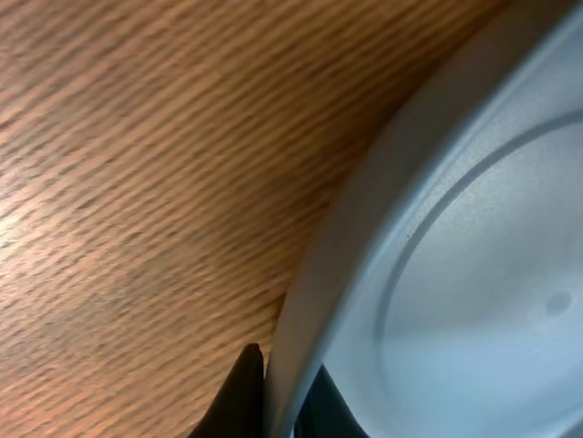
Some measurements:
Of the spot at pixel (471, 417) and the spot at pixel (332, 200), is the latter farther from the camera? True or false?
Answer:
False
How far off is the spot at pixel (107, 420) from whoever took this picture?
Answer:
Somewhere near 10.6 centimeters.
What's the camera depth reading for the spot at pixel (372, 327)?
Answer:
About 9.8 centimeters.
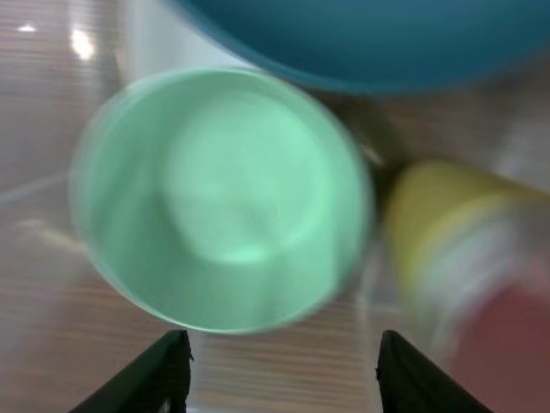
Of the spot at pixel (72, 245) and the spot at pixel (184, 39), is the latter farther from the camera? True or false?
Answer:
False
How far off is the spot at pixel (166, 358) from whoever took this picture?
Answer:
Somewhere near 7.8 centimeters.
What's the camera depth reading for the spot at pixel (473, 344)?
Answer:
About 11.2 centimeters.
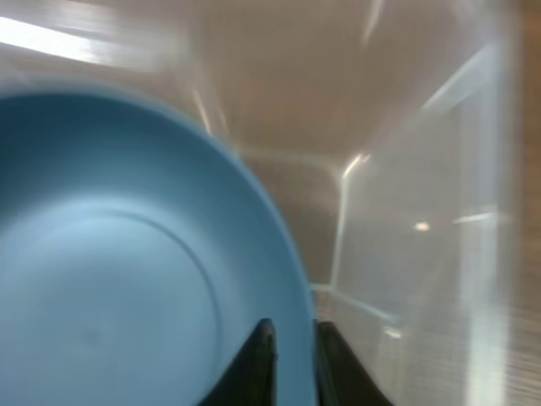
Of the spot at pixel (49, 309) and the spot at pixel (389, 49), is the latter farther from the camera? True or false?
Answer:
True
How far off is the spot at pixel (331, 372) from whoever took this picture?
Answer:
Somewhere near 6.5 centimeters.
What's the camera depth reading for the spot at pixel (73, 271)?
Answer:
About 17.3 centimeters.
